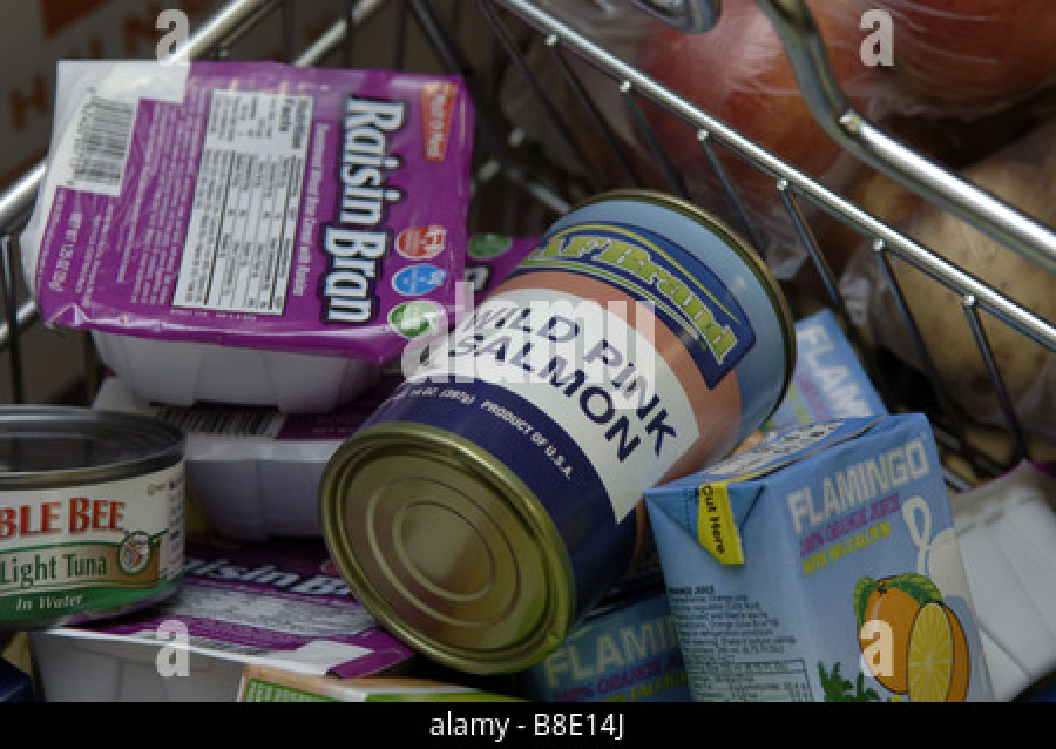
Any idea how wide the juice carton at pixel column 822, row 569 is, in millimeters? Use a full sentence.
The estimated width of the juice carton at pixel column 822, row 569 is 70 mm.

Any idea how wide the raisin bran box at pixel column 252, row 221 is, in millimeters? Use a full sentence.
The estimated width of the raisin bran box at pixel column 252, row 221 is 125 mm.

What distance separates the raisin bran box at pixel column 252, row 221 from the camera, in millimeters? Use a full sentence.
The raisin bran box at pixel column 252, row 221 sits 558 mm from the camera.

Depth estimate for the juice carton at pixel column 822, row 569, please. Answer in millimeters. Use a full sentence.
Relative to the camera, the juice carton at pixel column 822, row 569 sits at a depth of 477 mm.

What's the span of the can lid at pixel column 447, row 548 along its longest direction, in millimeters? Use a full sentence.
The longest measurement of the can lid at pixel column 447, row 548 is around 73 mm.

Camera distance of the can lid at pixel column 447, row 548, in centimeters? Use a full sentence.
The distance from the camera to the can lid at pixel column 447, row 548 is 50 cm.

